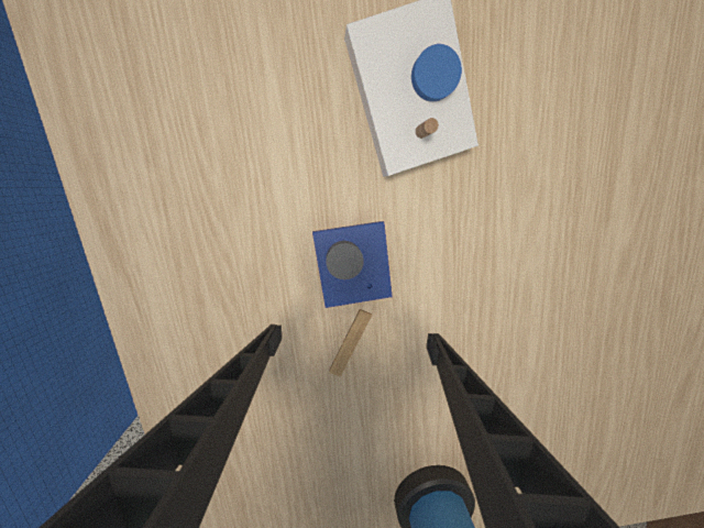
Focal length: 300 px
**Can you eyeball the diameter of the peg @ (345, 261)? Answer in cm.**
3.1

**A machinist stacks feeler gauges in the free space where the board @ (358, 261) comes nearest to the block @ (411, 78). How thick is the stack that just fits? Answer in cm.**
3.7

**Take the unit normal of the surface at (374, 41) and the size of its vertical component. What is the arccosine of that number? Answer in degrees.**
0

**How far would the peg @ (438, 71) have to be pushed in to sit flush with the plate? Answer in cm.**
0.9

